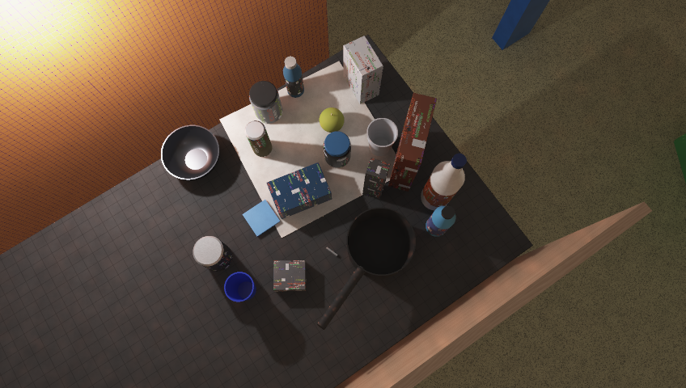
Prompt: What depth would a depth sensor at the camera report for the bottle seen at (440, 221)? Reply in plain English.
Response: Roughly 1.22 m.

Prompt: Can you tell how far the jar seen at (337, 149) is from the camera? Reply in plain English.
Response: 1.30 m, roughly.

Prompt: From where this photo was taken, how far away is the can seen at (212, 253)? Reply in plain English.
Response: The camera is 1.22 m from the can seen at (212, 253).

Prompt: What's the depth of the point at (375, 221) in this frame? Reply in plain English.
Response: Looks like 1.35 m.

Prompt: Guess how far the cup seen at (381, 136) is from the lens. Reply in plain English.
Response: Somewhere near 1.40 m.

